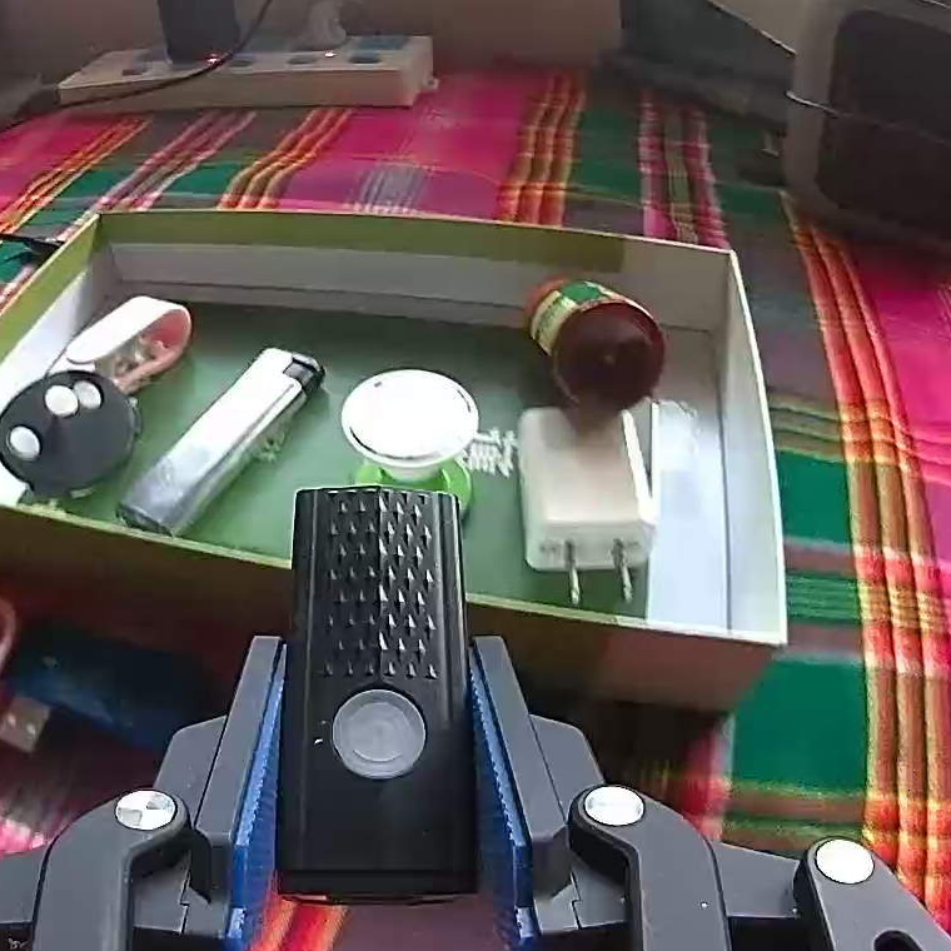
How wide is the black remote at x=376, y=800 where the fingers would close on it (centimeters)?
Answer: approx. 2.5 cm
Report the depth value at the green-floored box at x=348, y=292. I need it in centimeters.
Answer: approx. 27.6 cm
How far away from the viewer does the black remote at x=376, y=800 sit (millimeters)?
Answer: approx. 95 mm
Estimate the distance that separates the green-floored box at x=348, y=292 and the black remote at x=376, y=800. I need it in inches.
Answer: approx. 8.3 in
